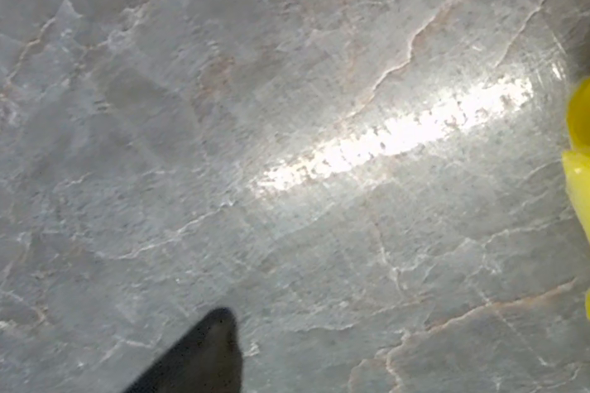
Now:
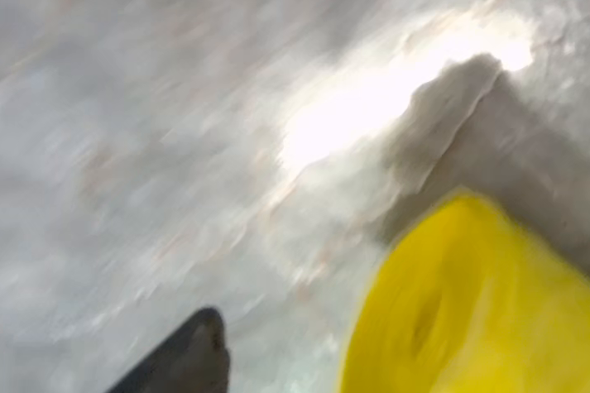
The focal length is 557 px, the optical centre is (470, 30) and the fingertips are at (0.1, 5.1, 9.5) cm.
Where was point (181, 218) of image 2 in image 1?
[276, 123]
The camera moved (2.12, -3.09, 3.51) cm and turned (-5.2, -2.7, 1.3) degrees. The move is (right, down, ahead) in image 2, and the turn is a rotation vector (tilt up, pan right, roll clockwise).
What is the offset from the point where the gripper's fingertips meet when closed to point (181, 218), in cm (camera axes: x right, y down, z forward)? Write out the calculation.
In image 1: (276, 123)
Lens distortion: small
Corrected for the turn = (276, 123) rotated by (5.2, 2.7, -1.3) degrees = (308, 75)
Shift in y = 75 - 218 = -143 px
Pixels from centre = 75 - 30 = 45 px
Depth = (focal length * move down - pixels from centre * move ahead) / shift = (557 * (-3.09) - 45 * 3.51) / (-143) = (-1721.13 - 157.95) / (-143) = -1879.08 / (-143) = 13.1 cm
Right of the camera: about -6.8 cm
Down from the camera: about 4.1 cm
Offset = (right, down, depth) - fingertips = (-6.8, 4.1, 13.1) - (0.1, 5.1, 9.5) = (-6.9, -1.0, 3.6) cm
Would the fingertips close on that exact spot? no
